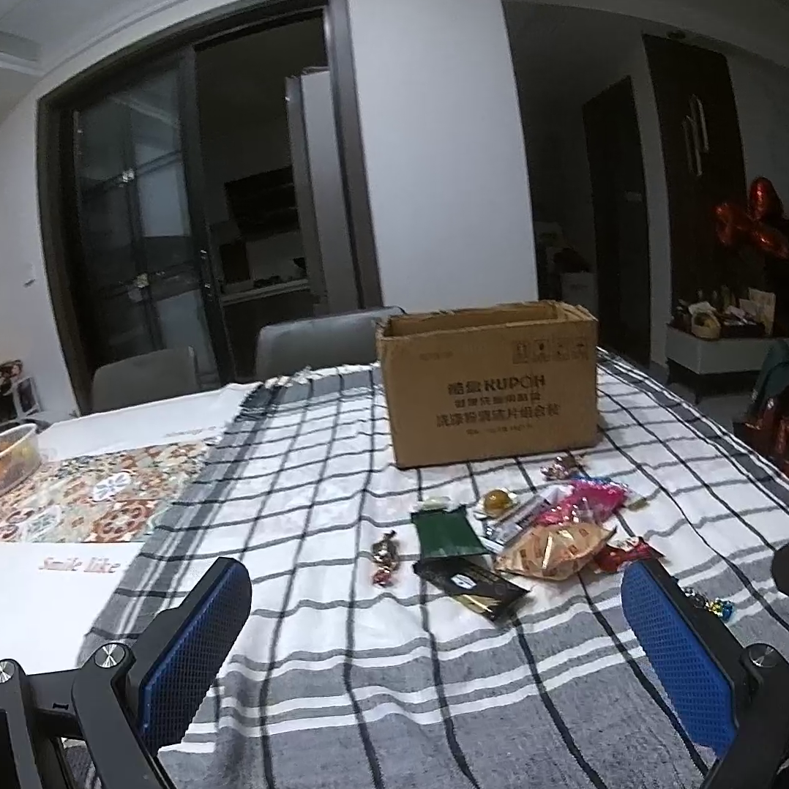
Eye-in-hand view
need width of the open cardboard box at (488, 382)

Best guess: 0.230 m.

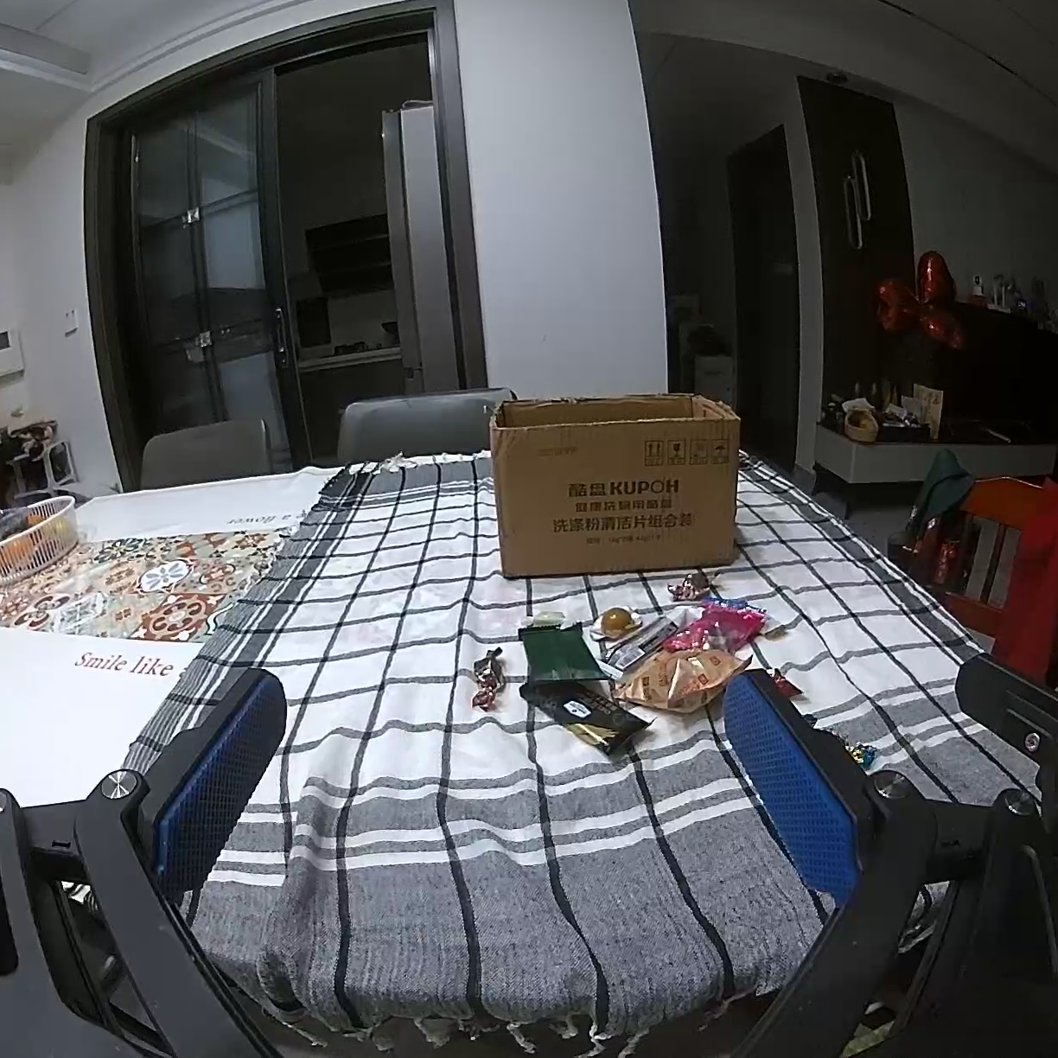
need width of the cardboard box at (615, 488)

Best guess: 0.231 m.

